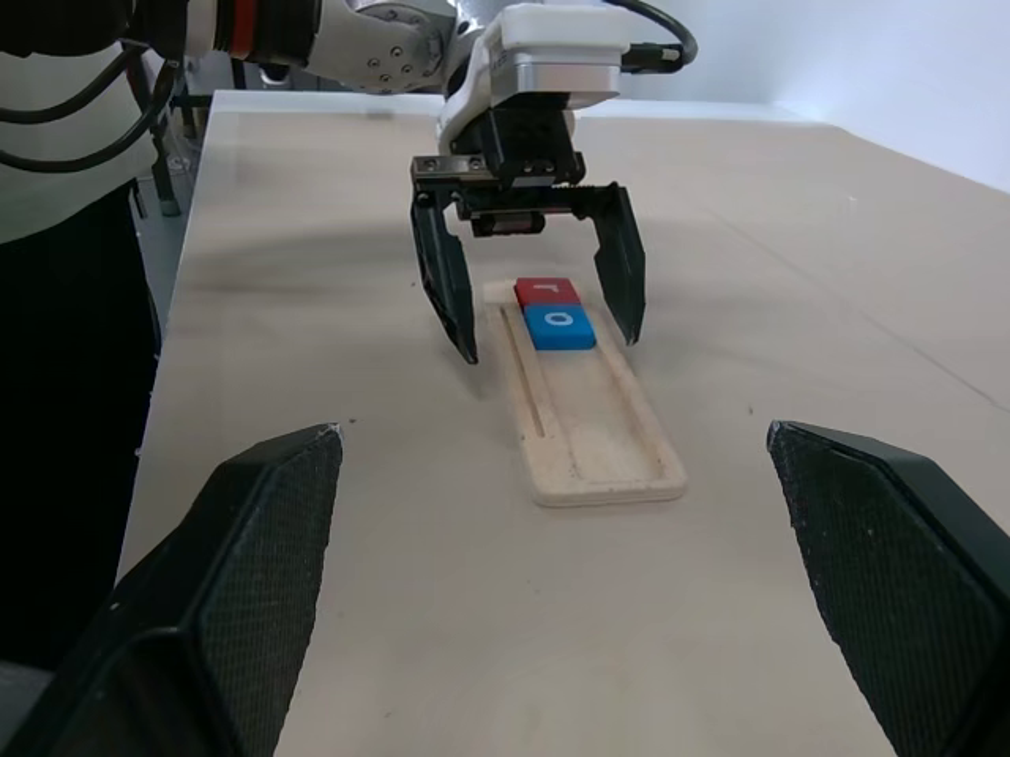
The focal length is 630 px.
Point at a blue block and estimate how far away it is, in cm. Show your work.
Pixel: (559, 327)
Edges: (527, 327), (591, 327)
Size in the image = 591 - 527 = 64 px
Physical size ≈ 3.1 cm
Depth = focal length * physical size / size in the image = 630 * 3.1 / 64 = 30.5 cm
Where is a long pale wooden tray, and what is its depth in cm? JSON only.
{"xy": [597, 448], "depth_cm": 24.1}
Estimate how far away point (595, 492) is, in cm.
22.2
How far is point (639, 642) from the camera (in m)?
0.18
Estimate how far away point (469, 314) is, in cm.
27.4
